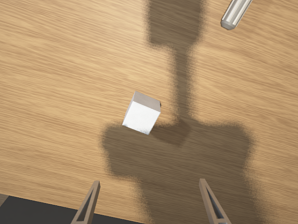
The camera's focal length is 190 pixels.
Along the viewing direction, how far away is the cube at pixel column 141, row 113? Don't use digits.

twenty centimetres

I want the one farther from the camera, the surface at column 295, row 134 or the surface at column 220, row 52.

the surface at column 295, row 134

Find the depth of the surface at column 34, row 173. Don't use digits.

twenty-nine centimetres

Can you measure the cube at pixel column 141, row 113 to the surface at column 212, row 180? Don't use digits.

seventeen centimetres

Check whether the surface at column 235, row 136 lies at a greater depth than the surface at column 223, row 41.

yes

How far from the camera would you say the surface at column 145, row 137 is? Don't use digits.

twenty-five centimetres

